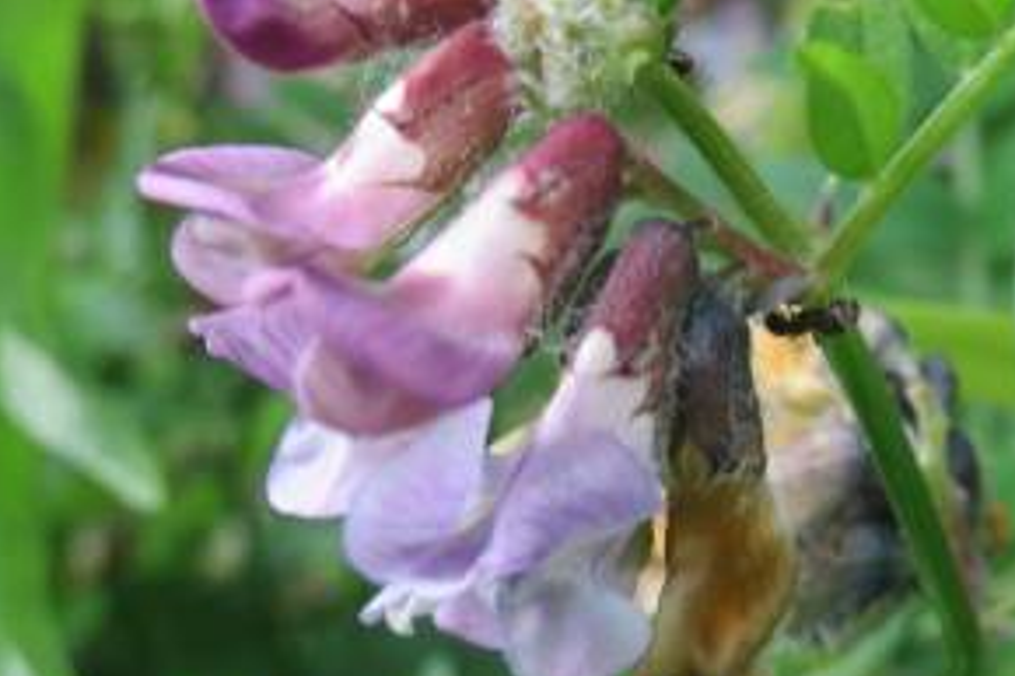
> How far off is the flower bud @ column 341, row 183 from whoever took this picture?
I'd say 16.1 centimetres.
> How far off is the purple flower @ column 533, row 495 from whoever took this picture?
I'd say 15.9 centimetres.
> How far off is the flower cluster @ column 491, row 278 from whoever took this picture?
I'd say 15.9 centimetres.
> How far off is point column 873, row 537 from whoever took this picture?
I'd say 18.6 centimetres.
